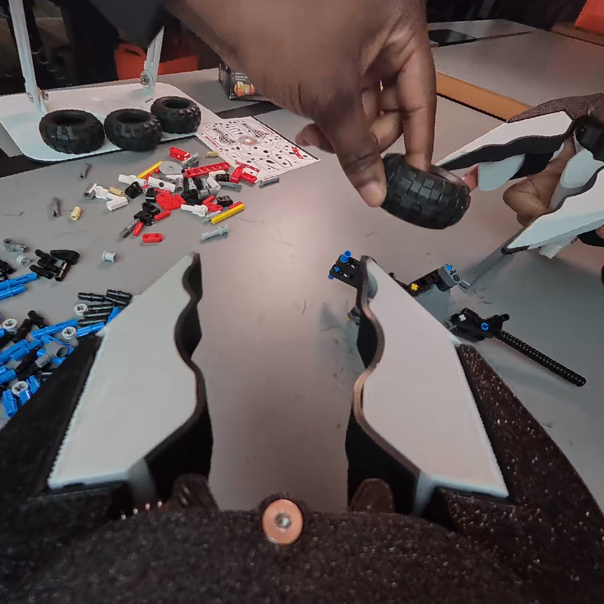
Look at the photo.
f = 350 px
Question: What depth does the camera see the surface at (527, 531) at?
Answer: 58mm

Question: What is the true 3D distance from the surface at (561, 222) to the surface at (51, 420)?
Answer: 282mm

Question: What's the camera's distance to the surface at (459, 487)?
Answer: 63mm

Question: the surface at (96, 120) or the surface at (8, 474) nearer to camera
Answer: the surface at (8, 474)

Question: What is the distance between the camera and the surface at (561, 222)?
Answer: 234mm

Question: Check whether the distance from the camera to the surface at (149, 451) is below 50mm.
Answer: no

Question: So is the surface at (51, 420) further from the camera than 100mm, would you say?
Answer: no

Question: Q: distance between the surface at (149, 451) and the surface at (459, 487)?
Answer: 55mm

